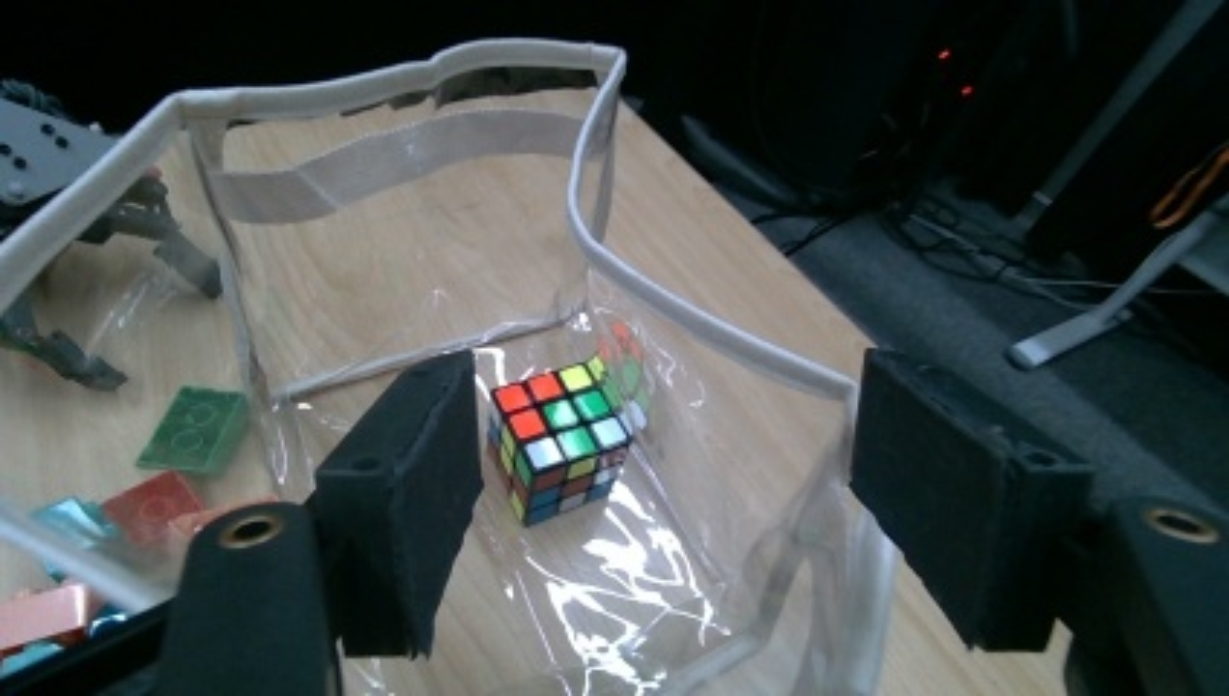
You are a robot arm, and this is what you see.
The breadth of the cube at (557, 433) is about 7cm.
